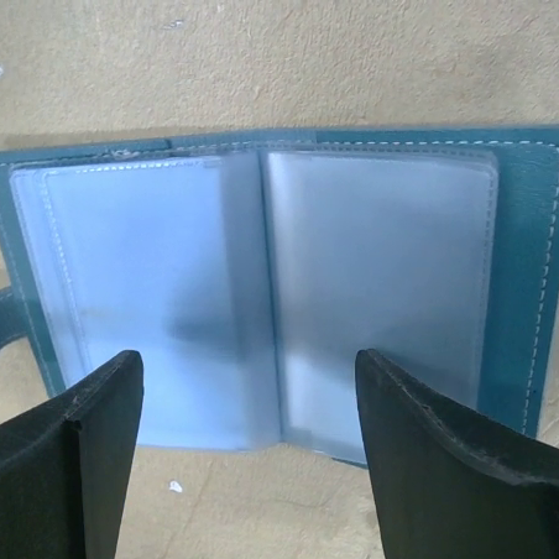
From the tips of the fingers, how far forward along the approach axis is the teal wallet at (245, 254), in centimetres? Answer in a sentence. In the gripper's forward direction, the gap from the tips to the teal wallet at (245, 254) measures 2.6 centimeters.
